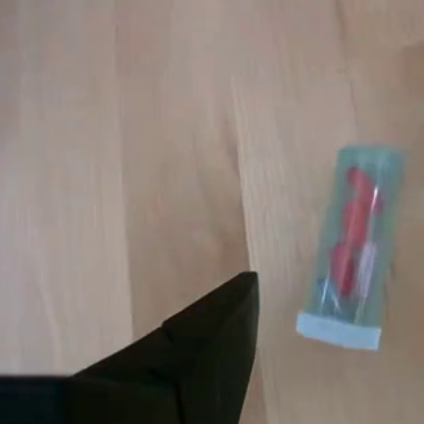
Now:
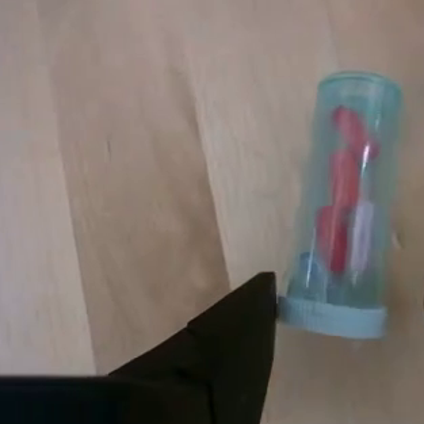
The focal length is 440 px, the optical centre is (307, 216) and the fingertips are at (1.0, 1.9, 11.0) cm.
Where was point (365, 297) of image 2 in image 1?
[365, 317]
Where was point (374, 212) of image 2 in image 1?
[377, 251]
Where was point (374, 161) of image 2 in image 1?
[379, 212]
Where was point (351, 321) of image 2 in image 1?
[353, 335]
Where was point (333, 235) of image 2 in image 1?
[344, 266]
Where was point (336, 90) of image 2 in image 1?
[353, 155]
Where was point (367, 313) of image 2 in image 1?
[367, 330]
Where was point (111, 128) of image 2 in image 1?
[166, 161]
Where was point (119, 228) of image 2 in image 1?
[165, 243]
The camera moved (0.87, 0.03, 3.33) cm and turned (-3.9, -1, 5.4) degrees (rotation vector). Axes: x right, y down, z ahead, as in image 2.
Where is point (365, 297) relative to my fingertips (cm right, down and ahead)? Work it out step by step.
In image 1: (365, 317)
Lens distortion: small
With the camera's turn undone = (365, 317) rotated by (3.9, 1, -5.4) degrees = (380, 280)
Disparity in y = 280 - 297 = -17 px
Pixels from centre = 280 - 216 = 64 px
Depth = (focal length * move down - pixels from centre * move ahead) / disparity = (440 * 0.03 - 64 * 3.33) / (-17) = (13.2 - 213.12) / (-17) = -199.92 / (-17) = 11.8 cm
Right of the camera = (x - centre x) * depth / focal length = (365 - 307) * 11.8 / 440 = 1.6 cm
Down from the camera = (y - centre y) * depth / focal length = (297 - 216) * 11.8 / 440 = 2.2 cm
From the fingertips = (right, down, depth) - fingertips = (1.6, 2.2, 11.8) - (1.0, 1.9, 11.0) = (0.6, 0.3, 0.8) cm
If I closed now, would that point be between the fingertips? maybe
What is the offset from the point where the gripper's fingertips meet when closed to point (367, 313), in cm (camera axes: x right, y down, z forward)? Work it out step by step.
In image 1: (367, 330)
Lens distortion: small
With the camera's turn undone = (367, 330) rotated by (3.9, 1, -5.4) degrees = (383, 292)
Disparity in y = 292 - 313 = -21 px
Pixels from centre = 292 - 216 = 76 px
Depth = (focal length * move down - pixels from centre * move ahead) / disparity = (440 * 0.03 - 76 * 3.33) / (-21) = (13.2 - 253.08) / (-21) = -239.88 / (-21) = 11.4 cm
Right of the camera = (x - centre x) * depth / focal length = (367 - 307) * 11.4 / 440 = 1.6 cm
Down from the camera = (y - centre y) * depth / focal length = (313 - 216) * 11.4 / 440 = 2.5 cm
From the fingertips = (right, down, depth) - fingertips = (1.6, 2.5, 11.4) - (1.0, 1.9, 11.0) = (0.6, 0.6, 0.4) cm
If I closed now, would that point be between the fingertips? yes
